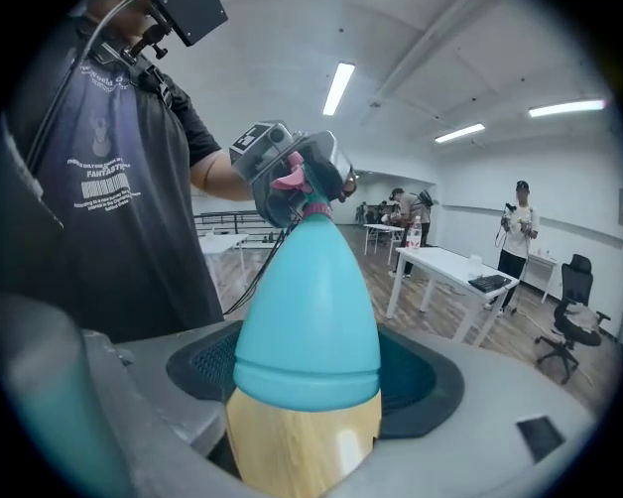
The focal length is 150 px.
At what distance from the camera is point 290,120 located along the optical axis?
3.860 metres

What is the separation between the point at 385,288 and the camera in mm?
2705

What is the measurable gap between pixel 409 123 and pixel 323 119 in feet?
9.159

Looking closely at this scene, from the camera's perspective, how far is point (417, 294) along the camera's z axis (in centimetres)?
242.8

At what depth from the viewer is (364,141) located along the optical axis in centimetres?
436.2

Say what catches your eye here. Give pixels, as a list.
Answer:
- bottle (306, 301)

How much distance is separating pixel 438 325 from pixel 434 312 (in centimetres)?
30.7

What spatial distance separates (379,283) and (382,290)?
29.4 cm

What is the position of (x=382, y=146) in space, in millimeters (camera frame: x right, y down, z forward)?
(2514, -3607, 4448)

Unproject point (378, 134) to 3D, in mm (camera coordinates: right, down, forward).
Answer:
(2345, -3970, 4264)

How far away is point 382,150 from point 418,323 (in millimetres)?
5402

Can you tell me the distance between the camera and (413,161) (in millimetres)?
4674

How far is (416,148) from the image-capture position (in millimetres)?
4470

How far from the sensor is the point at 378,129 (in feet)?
13.729

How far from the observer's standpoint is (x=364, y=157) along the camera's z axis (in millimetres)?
4592
